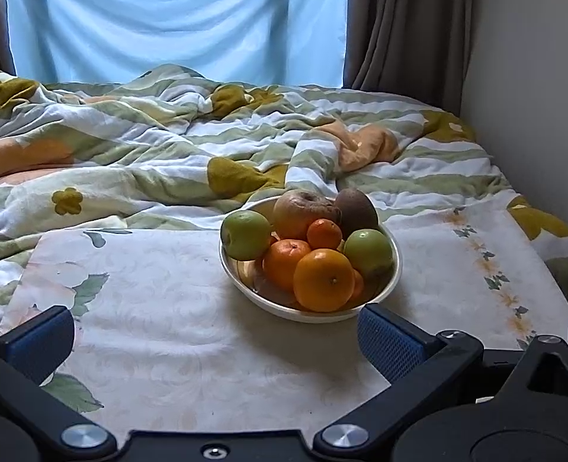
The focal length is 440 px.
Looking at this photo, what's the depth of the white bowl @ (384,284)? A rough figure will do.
45 centimetres

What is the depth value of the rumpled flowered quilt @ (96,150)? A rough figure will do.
96 centimetres

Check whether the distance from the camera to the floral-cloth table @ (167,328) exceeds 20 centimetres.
yes

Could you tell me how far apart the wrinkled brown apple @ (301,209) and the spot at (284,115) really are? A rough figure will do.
77 centimetres

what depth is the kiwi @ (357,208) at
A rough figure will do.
49 centimetres

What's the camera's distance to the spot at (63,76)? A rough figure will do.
147 centimetres

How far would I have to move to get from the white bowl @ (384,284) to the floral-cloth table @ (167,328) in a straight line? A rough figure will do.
22 centimetres

